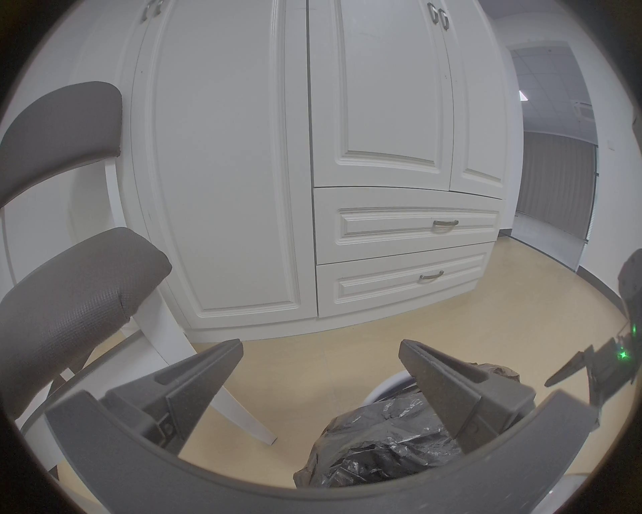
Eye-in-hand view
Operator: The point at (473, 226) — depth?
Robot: 48 centimetres.
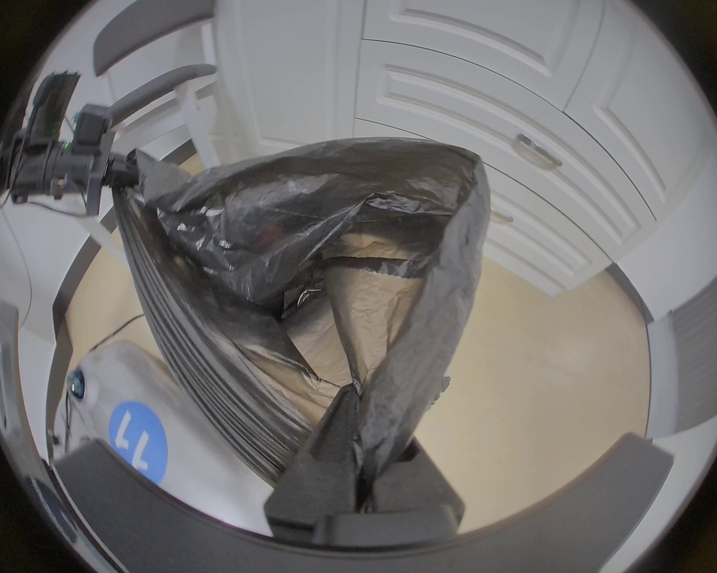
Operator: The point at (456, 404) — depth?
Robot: 37 centimetres.
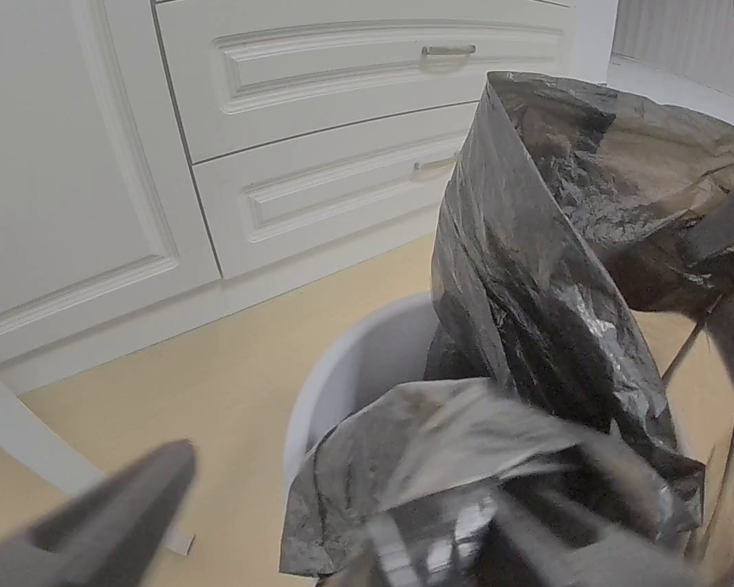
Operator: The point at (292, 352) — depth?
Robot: 51 centimetres.
